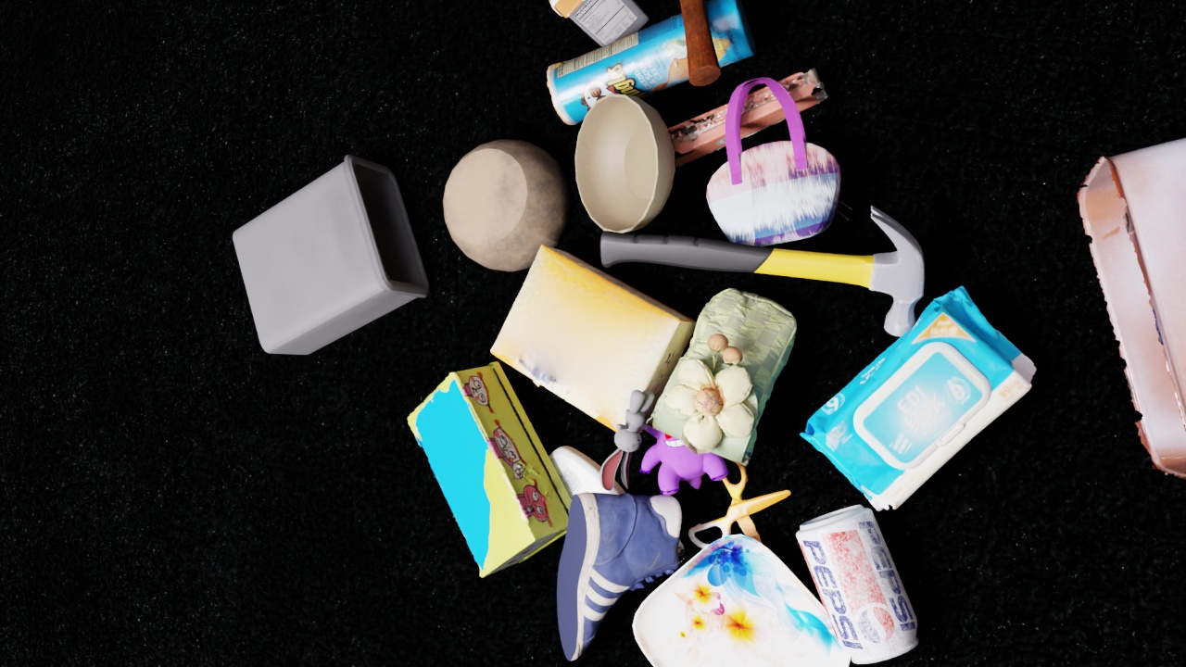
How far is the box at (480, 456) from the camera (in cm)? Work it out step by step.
Edges: (450, 373), (535, 553)
Real size: about 23.5 cm
Apparent size = sqrt((535 - 450)^2 + (553 - 373)^2) = 199 px
Focal length: about 850 px
Distance = focal length * real size / apparent size = 850 * 23.5 / 199 = 100.4 cm
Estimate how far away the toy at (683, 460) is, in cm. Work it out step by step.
Edges: (645, 430), (727, 466)
Real size: about 9.7 cm
Apparent size = sqrt((727 - 645)^2 + (466 - 430)^2) = 90 px
Distance = focal length * real size / apparent size = 850 * 9.7 / 90 = 91.6 cm
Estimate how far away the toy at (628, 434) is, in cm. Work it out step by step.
Edges: (640, 390), (609, 491)
Real size: about 11.3 cm
Apparent size = sqrt((640 - 609)^2 + (491 - 390)^2) = 106 px
Distance = focal length * real size / apparent size = 850 * 11.3 / 106 = 90.6 cm
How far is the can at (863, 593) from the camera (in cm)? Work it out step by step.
Edges: (829, 512), (889, 660)
Real size: about 15.6 cm
Apparent size = sqrt((889 - 829)^2 + (660 - 512)^2) = 160 px
Distance = focal length * real size / apparent size = 850 * 15.6 / 160 = 82.9 cm
